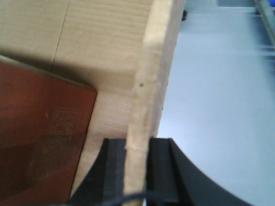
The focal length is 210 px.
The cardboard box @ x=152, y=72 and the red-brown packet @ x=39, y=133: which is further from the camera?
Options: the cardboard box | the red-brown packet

the red-brown packet

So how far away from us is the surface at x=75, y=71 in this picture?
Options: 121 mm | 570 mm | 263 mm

263 mm

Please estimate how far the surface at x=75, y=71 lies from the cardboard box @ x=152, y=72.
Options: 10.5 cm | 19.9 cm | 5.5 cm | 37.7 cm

19.9 cm

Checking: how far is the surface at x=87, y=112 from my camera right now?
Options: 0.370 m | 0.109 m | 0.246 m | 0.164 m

0.246 m

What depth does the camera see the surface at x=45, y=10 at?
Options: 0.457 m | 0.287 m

0.287 m

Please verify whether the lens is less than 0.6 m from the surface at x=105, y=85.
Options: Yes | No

Yes

